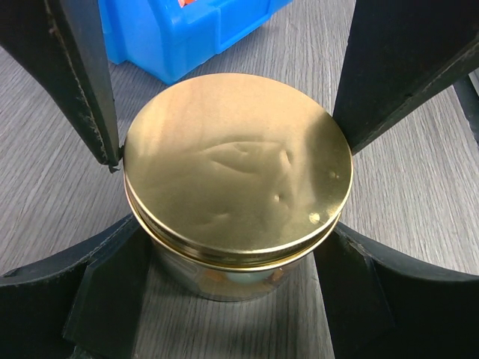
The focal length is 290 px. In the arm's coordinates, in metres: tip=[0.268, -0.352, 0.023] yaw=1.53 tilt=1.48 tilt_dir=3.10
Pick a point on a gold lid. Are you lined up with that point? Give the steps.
Gold lid: at (238, 164)
Spot straight below the gripper: (233, 217)
Gap right in the picture: about -0.003 m
Gap up in the picture: about -0.009 m, ignoring height (the point only appears above the landing spot because of the viewpoint)
Picture right, in the arm's axes = (cos(yaw), sin(yaw)) = (cos(1.53), sin(1.53)) = (0.041, 0.999)
Picture up, in the arm's axes = (-sin(yaw), cos(yaw)) = (-0.999, 0.041)
Move = gap right * picture right + gap up * picture up = -0.003 * (0.041, 0.999) + (-0.009) * (-0.999, 0.041) = (0.009, -0.003) m
New position = tip + move = (0.268, -0.352) + (0.009, -0.003) = (0.277, -0.355) m
Length of the move = sqrt(0.009^2 + (-0.003)^2) = 0.009 m
Lined up (within 0.02 m)? 0.009 < 0.02, so yes
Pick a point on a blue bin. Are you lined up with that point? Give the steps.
Blue bin: at (167, 37)
Spot straight below the gripper: (233, 217)
Gap right in the picture: about -0.041 m
Gap up in the picture: about 0.086 m
Picture right, in the arm's axes = (cos(yaw), sin(yaw)) = (cos(1.53), sin(1.53)) = (0.041, 0.999)
Picture up, in the arm's axes = (-sin(yaw), cos(yaw)) = (-0.999, 0.041)
Move = gap right * picture right + gap up * picture up = -0.041 * (0.041, 0.999) + 0.086 * (-0.999, 0.041) = (-0.088, -0.037) m
New position = tip + move = (0.268, -0.352) + (-0.088, -0.037) = (0.180, -0.389) m
Length of the move = sqrt((-0.088)^2 + (-0.037)^2) = 0.095 m
Lined up (within 0.02 m)? 0.095 >= 0.02, so no
